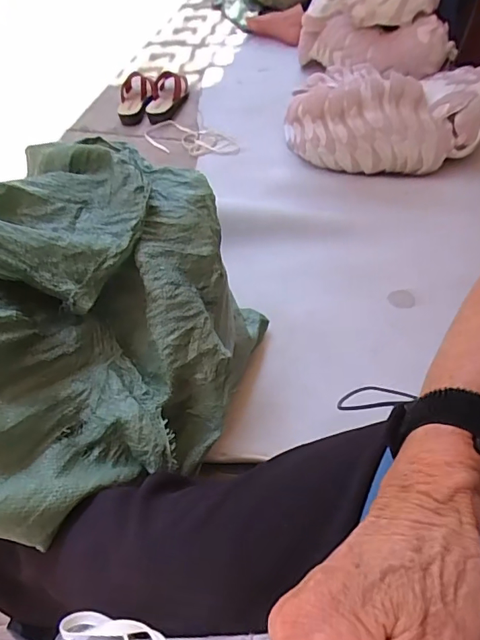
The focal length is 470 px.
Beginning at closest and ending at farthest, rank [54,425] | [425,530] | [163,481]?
[425,530]
[163,481]
[54,425]

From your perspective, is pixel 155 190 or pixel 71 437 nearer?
pixel 71 437

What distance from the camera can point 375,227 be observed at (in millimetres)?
1062

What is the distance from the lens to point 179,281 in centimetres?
55.1

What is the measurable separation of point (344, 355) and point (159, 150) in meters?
0.83

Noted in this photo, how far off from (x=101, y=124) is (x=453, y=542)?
1.49m

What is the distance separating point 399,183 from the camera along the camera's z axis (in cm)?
114.9

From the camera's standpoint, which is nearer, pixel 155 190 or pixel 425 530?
pixel 425 530

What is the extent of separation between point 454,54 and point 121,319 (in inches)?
47.84

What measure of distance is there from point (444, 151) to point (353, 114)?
9.18 inches

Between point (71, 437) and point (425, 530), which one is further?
point (71, 437)

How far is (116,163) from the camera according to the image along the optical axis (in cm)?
57.6

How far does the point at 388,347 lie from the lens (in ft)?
2.88

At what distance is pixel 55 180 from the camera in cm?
56.6

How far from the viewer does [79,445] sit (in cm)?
48.5

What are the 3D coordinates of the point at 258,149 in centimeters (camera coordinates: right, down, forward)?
(4.6, -43.8, 125.0)

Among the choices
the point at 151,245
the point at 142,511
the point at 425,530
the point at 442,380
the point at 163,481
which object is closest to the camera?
the point at 425,530

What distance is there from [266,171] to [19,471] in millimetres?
955

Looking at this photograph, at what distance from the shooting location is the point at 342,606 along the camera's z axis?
0.495 ft

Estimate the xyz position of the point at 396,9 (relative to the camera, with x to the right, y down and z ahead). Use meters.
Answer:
(0.403, -0.797, 1.279)

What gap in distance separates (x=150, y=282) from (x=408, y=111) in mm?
814

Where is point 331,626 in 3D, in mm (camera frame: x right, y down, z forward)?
(29, 97, 146)

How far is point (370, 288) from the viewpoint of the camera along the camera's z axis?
0.93 metres
